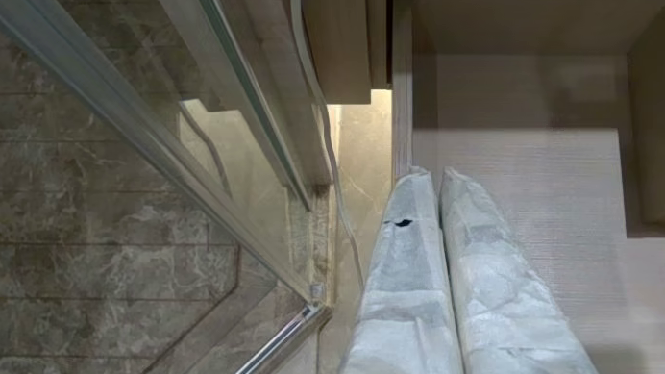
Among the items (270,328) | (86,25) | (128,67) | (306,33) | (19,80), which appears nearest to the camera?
(86,25)

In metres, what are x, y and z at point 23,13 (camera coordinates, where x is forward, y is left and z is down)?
(0.184, 0.086, -0.048)

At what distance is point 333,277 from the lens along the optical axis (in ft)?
2.84

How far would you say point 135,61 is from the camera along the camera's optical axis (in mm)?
267

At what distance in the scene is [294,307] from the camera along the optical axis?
0.83 metres

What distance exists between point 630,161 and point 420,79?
0.776 feet

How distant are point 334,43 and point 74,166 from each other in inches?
20.58

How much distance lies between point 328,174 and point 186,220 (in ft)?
0.69

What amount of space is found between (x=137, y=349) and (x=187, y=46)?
609mm

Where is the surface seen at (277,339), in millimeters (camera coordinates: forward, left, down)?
(820, 73, 201)

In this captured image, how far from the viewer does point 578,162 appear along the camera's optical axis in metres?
0.64

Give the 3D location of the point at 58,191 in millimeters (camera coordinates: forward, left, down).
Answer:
(939, 397, 8)

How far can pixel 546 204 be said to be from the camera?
0.63 metres

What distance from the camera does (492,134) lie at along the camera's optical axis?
25.74 inches

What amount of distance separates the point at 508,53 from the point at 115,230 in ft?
1.93

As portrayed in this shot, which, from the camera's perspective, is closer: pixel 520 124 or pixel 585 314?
pixel 585 314

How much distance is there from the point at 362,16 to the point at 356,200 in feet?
1.30

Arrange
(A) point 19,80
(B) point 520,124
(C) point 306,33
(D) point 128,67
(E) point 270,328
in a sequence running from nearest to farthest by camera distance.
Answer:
(D) point 128,67, (C) point 306,33, (B) point 520,124, (E) point 270,328, (A) point 19,80

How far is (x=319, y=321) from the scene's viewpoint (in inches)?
33.56

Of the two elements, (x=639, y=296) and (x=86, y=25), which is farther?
(x=639, y=296)

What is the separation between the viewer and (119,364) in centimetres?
84.3

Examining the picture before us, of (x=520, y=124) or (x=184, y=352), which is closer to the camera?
(x=520, y=124)

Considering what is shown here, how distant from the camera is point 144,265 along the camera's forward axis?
2.919 ft
